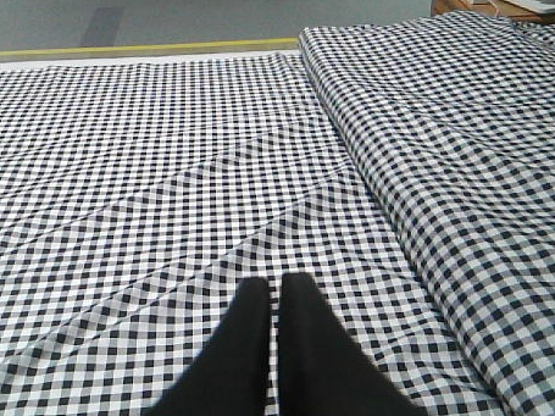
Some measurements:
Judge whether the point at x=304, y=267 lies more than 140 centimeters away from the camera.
No
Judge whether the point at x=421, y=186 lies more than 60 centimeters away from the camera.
Yes
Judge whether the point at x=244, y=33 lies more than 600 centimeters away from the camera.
No
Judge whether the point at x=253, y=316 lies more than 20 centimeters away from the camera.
No
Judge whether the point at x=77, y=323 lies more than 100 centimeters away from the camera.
No
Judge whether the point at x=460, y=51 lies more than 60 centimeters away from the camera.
Yes
